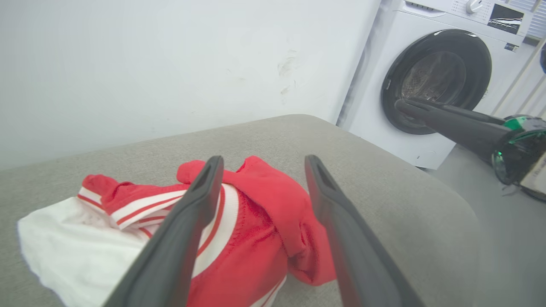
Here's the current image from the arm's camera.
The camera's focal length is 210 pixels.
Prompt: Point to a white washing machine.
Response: (435, 77)

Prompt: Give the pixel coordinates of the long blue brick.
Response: I don't see the long blue brick anywhere in the frame.

